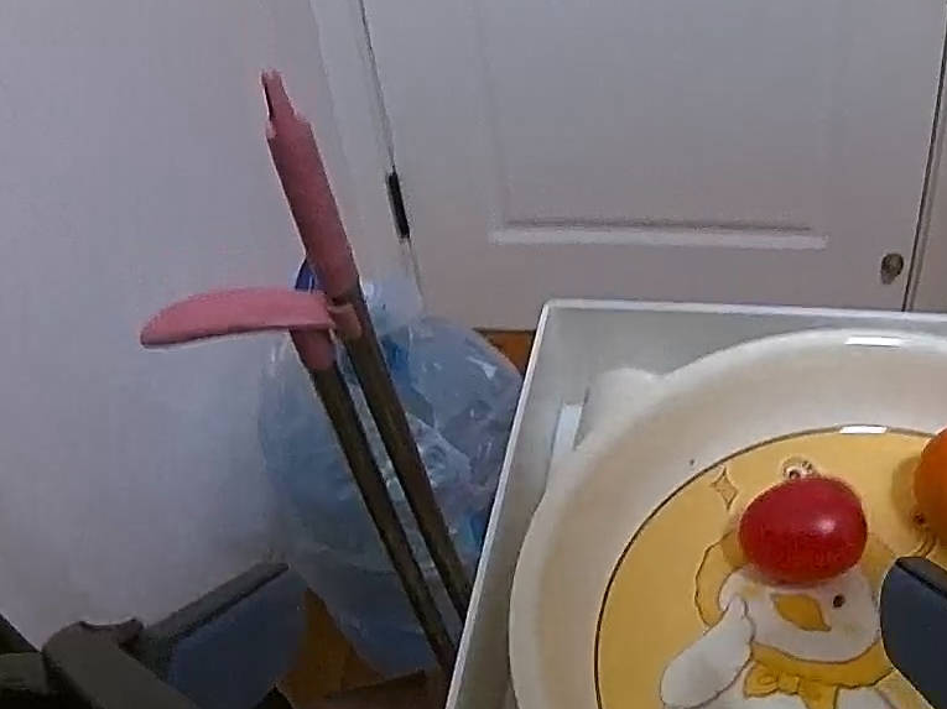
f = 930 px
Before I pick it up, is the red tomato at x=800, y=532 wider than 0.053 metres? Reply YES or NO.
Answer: NO
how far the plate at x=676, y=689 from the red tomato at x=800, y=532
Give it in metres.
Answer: 0.053 metres
